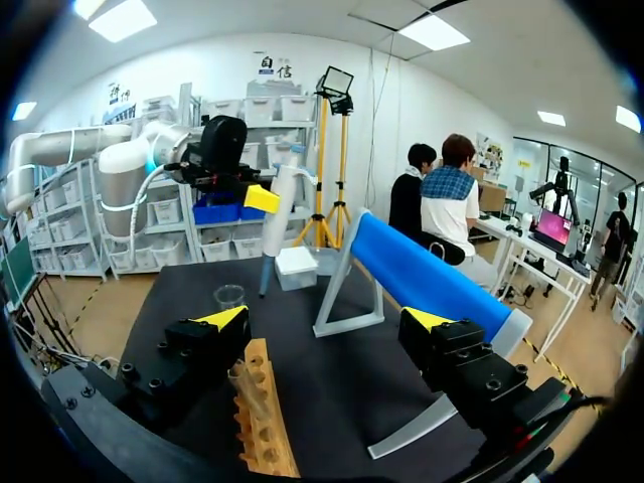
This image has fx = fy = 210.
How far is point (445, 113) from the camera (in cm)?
259.2
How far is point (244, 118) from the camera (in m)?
1.588
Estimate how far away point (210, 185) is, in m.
0.246
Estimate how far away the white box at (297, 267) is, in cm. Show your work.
Real size ≈ 11.1 cm
Opposite edges: (277, 272), (317, 263)
Size in the image = √((317 - 277)² + (272 - 263)²) = 41 px
Distance from the camera = focal length · real size / size in the image = 210 · 11.1 / 41 = 56.9 cm
